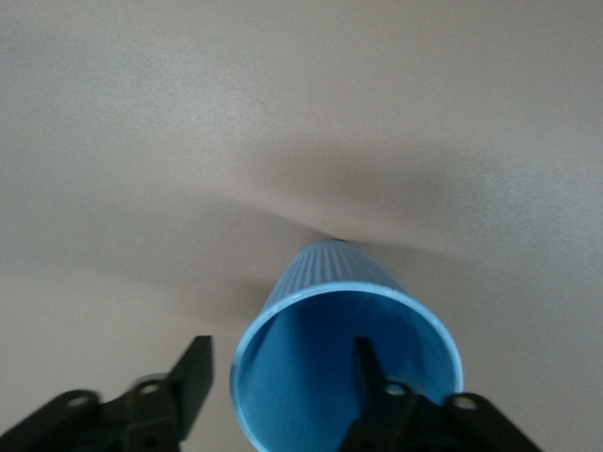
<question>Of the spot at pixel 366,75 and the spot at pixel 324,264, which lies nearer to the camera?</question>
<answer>the spot at pixel 324,264</answer>
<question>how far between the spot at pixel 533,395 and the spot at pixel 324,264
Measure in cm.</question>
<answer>approximately 18.6 cm</answer>
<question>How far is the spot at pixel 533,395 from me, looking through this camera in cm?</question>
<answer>approximately 23.0 cm</answer>
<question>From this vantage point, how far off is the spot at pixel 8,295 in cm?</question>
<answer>approximately 22.1 cm</answer>
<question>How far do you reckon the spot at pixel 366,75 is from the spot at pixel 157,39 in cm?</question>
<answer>approximately 11.1 cm</answer>
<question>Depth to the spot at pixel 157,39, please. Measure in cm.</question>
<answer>approximately 18.9 cm</answer>
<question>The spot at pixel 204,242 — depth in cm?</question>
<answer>approximately 21.3 cm</answer>
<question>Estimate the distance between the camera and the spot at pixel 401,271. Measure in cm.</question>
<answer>approximately 21.5 cm</answer>
